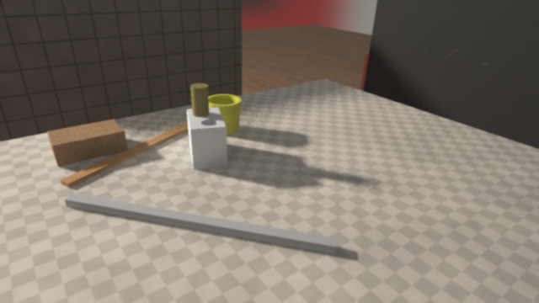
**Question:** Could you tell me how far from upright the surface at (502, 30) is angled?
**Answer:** Roughly 0°

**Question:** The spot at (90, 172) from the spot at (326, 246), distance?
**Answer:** Roughly 251 millimeters

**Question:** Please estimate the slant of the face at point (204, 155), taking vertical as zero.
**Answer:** Roughly 0°

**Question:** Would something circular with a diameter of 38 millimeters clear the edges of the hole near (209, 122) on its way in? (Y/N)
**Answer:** N

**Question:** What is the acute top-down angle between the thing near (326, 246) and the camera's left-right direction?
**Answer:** Roughly 13°

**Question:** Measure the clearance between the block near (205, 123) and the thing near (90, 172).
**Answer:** Roughly 31 millimeters

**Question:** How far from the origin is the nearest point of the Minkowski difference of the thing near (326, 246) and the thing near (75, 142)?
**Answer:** Roughly 76 millimeters

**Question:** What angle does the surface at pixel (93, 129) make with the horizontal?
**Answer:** Roughly 0°

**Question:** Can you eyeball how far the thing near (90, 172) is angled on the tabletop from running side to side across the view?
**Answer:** Roughly 59°

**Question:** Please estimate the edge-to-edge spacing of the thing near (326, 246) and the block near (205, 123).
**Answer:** Roughly 83 millimeters

